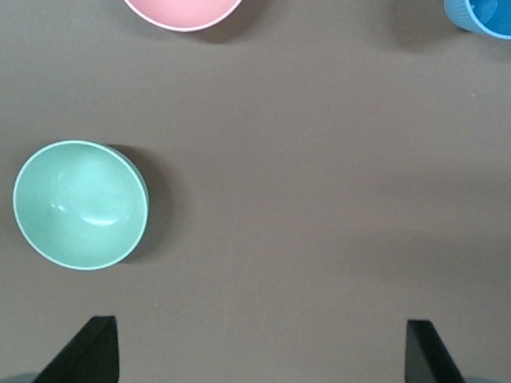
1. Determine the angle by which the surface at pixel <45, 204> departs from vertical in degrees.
31
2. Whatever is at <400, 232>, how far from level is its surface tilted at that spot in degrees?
0
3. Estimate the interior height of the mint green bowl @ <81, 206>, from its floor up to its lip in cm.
4.6
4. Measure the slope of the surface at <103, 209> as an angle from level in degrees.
2
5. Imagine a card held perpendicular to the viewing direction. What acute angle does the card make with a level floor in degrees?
16
